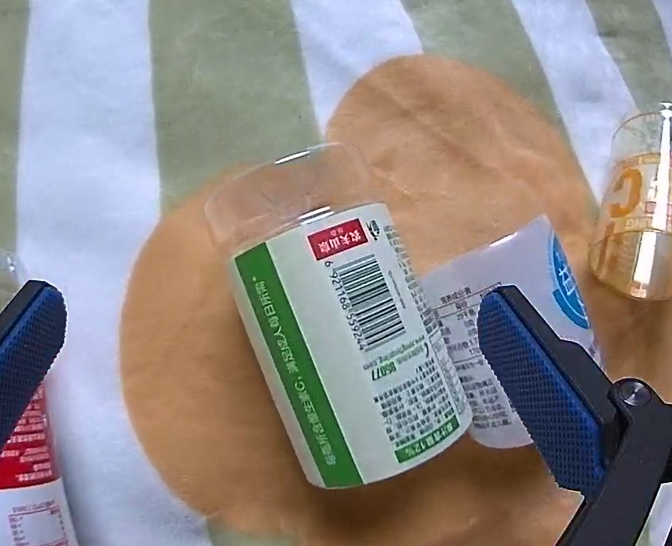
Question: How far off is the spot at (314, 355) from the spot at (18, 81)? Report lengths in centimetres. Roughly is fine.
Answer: The vector from the spot at (18, 81) to the spot at (314, 355) has a length of 20 cm.

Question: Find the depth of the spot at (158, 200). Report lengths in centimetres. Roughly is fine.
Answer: The depth of the spot at (158, 200) is 21 cm.

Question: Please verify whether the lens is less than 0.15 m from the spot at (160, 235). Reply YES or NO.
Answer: NO

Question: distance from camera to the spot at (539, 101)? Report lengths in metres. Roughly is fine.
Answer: The camera is separated from the spot at (539, 101) by 0.26 m.

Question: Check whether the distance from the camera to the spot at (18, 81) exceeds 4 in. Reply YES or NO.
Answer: YES

